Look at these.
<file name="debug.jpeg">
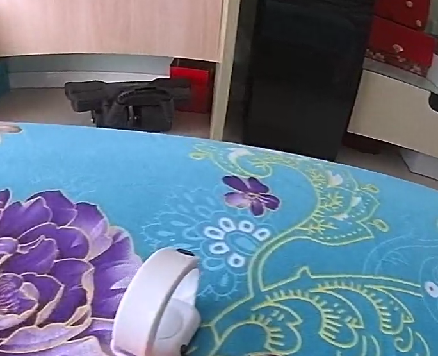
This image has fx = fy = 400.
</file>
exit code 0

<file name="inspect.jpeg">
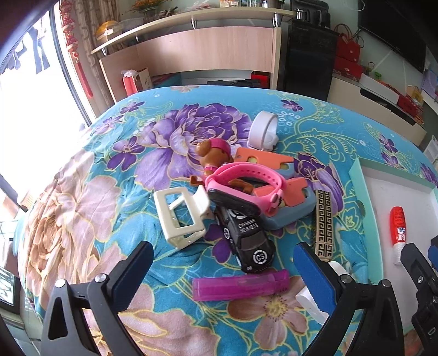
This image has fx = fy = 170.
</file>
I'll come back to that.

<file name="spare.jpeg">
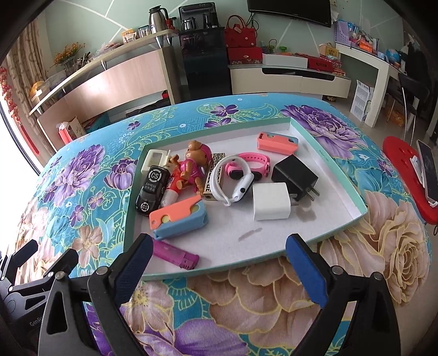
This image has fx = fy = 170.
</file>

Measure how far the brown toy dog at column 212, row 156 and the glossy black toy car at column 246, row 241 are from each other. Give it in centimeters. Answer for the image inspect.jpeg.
9.7 cm

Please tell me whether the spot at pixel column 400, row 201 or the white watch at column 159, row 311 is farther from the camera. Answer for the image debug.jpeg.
the spot at pixel column 400, row 201

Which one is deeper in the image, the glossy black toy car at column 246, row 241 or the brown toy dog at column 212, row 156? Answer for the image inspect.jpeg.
the brown toy dog

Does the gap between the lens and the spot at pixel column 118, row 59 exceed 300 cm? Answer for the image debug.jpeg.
no

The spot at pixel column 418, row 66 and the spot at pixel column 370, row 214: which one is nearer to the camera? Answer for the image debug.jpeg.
the spot at pixel column 370, row 214

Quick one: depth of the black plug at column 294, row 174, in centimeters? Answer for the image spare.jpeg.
19.8 cm

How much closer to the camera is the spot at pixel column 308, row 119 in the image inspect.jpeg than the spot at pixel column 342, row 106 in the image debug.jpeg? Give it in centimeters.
97.3 cm

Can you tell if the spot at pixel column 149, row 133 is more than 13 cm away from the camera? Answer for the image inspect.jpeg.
yes

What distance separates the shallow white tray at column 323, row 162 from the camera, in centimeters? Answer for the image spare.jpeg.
22.6 cm

